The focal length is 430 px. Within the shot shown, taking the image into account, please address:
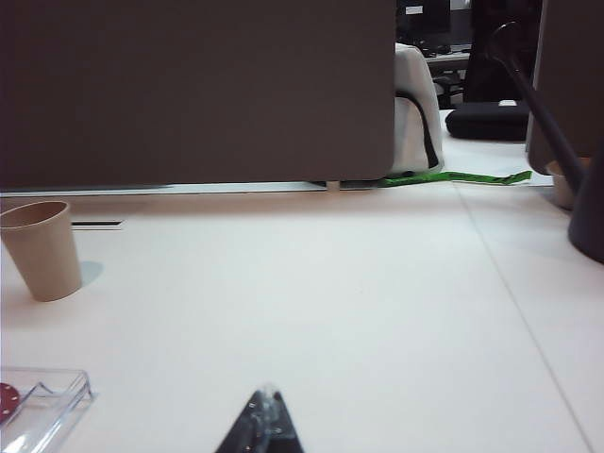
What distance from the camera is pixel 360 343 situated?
1.230 feet

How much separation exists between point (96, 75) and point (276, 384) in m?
0.598

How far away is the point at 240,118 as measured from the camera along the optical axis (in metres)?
0.693

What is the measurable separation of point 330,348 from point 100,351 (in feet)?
0.682

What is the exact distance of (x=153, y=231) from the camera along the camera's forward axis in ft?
2.079

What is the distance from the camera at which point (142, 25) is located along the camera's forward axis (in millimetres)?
650

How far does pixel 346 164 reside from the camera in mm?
705

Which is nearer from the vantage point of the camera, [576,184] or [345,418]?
[345,418]

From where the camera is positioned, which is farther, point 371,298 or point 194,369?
point 371,298

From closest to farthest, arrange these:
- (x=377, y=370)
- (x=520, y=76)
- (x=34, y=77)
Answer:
1. (x=377, y=370)
2. (x=520, y=76)
3. (x=34, y=77)

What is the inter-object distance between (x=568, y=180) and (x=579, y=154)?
0.123m

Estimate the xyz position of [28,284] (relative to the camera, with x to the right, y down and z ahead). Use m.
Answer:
(-0.303, 0.064, 0.469)

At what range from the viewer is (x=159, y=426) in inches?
12.11

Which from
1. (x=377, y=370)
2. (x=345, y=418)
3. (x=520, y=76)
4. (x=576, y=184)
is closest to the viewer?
(x=345, y=418)

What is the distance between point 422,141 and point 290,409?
556mm

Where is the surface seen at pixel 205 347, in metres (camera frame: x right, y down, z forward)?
(-0.091, 0.109, 0.384)

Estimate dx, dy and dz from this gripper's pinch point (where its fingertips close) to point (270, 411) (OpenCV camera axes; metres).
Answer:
(-0.018, 0.098, 0.217)

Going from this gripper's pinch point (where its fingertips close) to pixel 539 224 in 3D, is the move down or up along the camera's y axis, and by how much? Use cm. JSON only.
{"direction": "up", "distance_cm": 3.9}

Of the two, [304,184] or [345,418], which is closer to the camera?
[345,418]

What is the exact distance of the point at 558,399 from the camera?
30.5cm

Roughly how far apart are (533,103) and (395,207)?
0.231 meters

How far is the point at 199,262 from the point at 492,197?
1.474 feet

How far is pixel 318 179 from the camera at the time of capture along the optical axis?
724 millimetres

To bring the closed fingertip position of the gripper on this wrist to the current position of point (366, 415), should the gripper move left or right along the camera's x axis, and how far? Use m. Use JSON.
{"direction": "right", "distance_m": 0.051}

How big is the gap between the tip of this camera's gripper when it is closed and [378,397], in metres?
0.247

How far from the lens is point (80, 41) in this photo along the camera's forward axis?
0.671 m

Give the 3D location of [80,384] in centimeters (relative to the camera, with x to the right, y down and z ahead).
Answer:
(-18.4, 13.0, 35.1)
